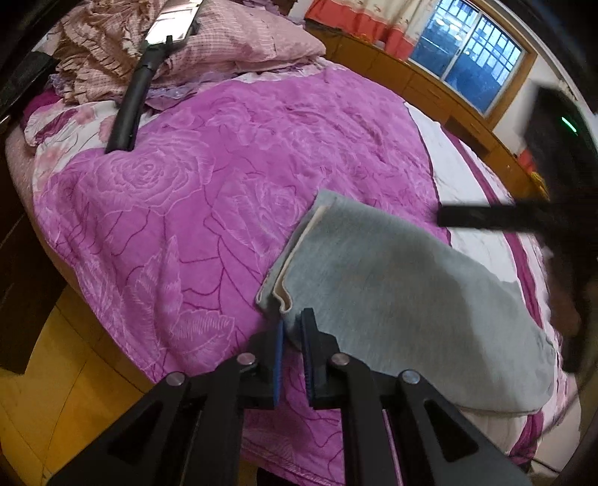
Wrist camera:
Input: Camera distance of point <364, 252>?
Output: 6.5 inches
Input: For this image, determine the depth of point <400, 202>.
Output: 9.8 inches
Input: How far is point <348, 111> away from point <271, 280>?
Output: 17.6 inches
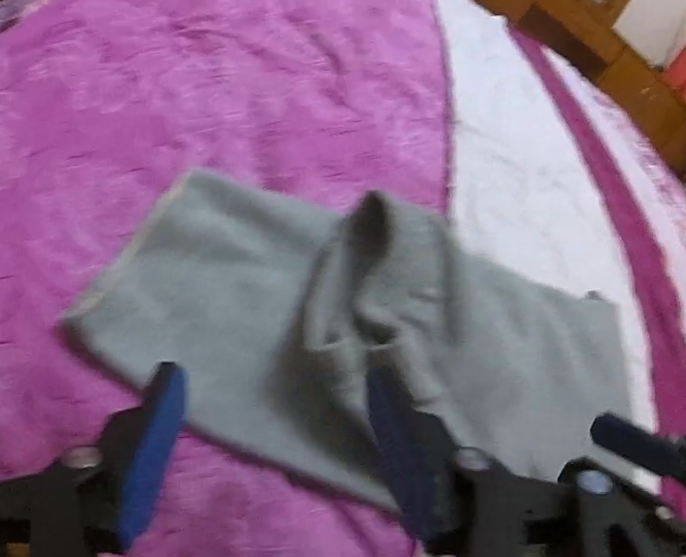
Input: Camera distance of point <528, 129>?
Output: 22.5 inches
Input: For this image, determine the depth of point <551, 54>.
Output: 51.2 inches
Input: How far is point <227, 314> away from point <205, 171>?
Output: 3.4 inches
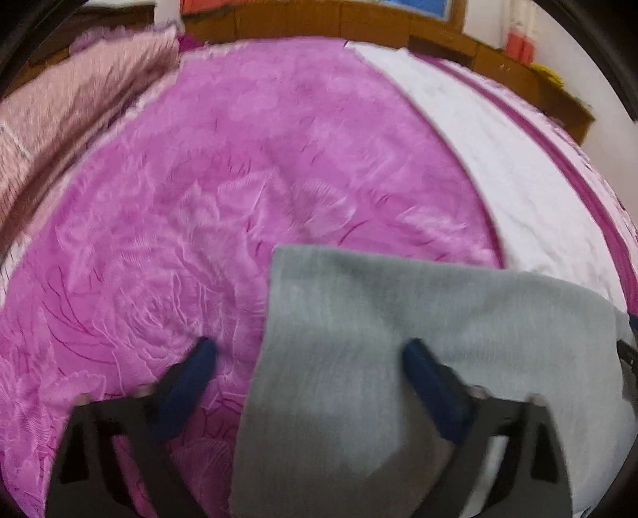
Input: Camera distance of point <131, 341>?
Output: 3.3 inches
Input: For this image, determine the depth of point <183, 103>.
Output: 8.1 inches
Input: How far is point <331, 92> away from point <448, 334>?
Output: 9.8 inches
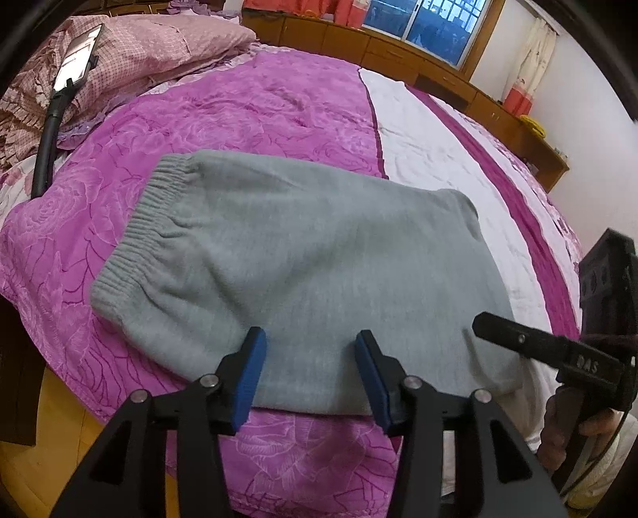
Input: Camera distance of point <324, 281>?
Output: 5.3 inches
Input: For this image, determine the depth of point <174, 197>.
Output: 5.2 inches
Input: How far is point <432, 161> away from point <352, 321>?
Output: 14.0 inches
